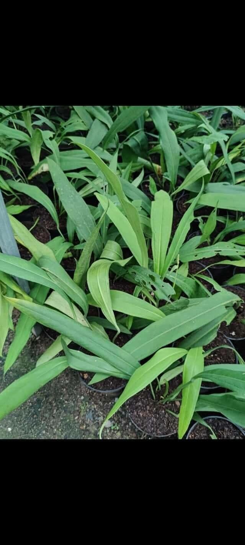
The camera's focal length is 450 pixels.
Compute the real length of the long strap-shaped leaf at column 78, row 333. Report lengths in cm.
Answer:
35.0
